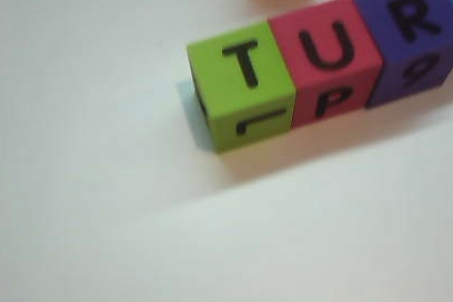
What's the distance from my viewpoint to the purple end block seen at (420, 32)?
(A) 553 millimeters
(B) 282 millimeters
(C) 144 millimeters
(B) 282 millimeters
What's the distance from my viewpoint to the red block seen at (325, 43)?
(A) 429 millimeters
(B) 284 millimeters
(B) 284 millimeters
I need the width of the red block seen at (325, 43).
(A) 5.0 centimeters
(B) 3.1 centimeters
(A) 5.0 centimeters
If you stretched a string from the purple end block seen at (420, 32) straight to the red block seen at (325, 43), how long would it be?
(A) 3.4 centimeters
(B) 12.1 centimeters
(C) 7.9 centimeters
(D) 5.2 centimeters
(D) 5.2 centimeters
